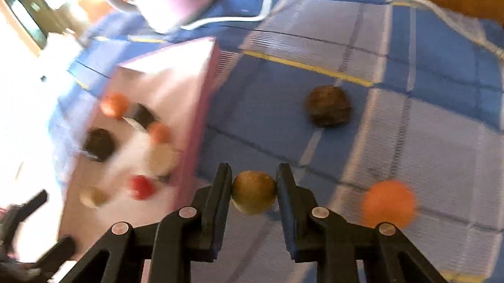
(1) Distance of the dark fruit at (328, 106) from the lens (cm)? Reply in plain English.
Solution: Seen from the camera, the dark fruit at (328, 106) lies at a depth of 18.6 centimetres.
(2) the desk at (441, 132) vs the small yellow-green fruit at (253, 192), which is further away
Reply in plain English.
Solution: Depth comparison of the desk at (441, 132) and the small yellow-green fruit at (253, 192): the farther is the desk.
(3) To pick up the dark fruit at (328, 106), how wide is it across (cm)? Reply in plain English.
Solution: The dark fruit at (328, 106) measures 4.2 centimetres across.
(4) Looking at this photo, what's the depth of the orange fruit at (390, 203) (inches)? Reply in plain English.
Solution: The distance from the camera to the orange fruit at (390, 203) is 4.5 inches.
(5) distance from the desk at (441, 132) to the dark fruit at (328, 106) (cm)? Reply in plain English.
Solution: A string stretched from the desk at (441, 132) to the dark fruit at (328, 106) would measure 11.9 centimetres.
